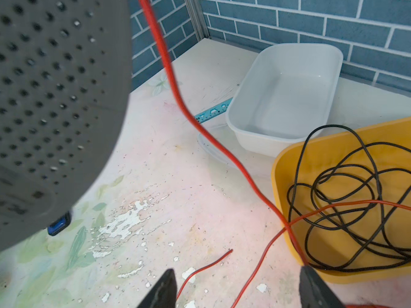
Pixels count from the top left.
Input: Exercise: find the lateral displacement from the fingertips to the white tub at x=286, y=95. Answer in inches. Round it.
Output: Right by 5 in.
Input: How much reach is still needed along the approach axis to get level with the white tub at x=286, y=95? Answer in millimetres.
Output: 391 mm.
